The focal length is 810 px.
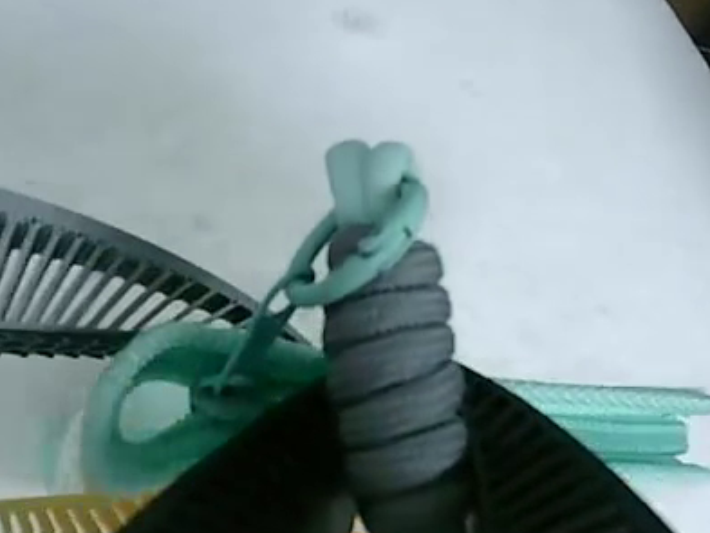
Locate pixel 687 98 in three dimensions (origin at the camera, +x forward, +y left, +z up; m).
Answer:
(0.470, -0.199, 0.101)

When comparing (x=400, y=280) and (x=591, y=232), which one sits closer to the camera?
(x=400, y=280)

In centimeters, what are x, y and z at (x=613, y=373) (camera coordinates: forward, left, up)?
(39.5, -12.8, -5.3)

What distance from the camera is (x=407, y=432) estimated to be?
103 mm

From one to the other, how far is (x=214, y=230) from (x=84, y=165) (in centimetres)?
6.0

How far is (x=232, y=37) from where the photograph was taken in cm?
40.6

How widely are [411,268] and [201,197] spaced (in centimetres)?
27.7

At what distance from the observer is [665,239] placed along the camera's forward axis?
0.43 meters

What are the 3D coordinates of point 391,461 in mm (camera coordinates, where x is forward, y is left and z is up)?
(103, -5, -25)

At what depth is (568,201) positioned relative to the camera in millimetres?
423

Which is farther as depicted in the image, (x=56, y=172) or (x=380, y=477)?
(x=56, y=172)

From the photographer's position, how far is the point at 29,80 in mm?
372

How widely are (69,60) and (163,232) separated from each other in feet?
0.30

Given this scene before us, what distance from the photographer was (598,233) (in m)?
0.42

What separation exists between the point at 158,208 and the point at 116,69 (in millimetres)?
71

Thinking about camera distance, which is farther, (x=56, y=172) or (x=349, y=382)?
(x=56, y=172)

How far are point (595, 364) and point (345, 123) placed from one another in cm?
17.2

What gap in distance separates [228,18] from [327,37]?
1.95 inches

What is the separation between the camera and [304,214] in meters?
0.38

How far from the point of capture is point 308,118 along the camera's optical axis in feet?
1.32

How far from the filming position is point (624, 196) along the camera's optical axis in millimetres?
434
